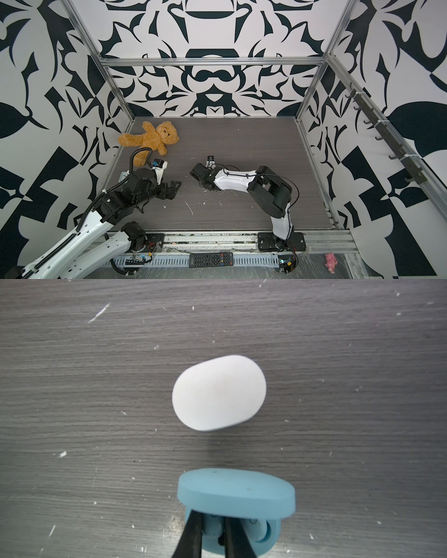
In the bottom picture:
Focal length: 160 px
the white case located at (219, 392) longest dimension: 6 cm
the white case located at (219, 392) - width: 4 cm
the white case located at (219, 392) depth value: 9 cm
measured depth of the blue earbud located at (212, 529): 9 cm
